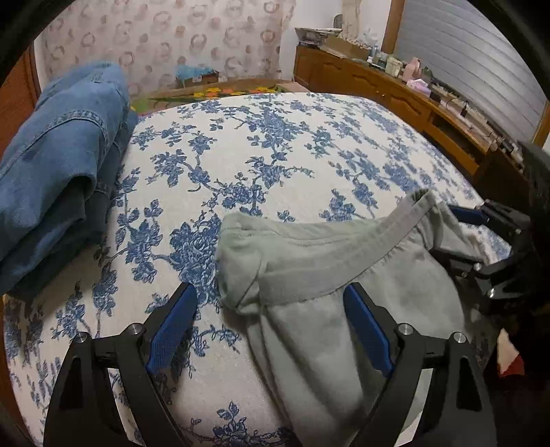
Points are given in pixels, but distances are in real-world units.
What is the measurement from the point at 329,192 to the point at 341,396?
0.494 feet

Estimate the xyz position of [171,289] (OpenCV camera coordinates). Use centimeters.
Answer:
(-5.8, 3.4, 11.4)

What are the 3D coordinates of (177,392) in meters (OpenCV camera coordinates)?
(-0.048, 0.085, 0.080)

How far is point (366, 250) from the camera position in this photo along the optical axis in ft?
0.42

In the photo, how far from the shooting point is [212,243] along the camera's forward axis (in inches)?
5.32

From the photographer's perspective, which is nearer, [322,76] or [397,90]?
[397,90]

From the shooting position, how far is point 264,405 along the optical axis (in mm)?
83

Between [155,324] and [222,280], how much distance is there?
0.04m

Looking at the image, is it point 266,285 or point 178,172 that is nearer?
point 266,285

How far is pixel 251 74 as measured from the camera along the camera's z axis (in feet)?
5.06

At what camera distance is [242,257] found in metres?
0.10

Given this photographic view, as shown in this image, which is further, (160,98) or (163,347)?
(160,98)

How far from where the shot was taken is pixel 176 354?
0.09 metres

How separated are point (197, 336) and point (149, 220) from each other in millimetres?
92

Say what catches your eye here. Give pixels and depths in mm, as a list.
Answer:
- bed (275, 164): 187 mm
- wooden cabinet (395, 92): 952 mm
- darker waistband (343, 271): 115 mm
- grey pants (326, 274): 109 mm

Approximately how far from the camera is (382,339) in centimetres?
6.5

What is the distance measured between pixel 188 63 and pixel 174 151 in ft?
5.84

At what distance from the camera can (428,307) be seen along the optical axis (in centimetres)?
10.8
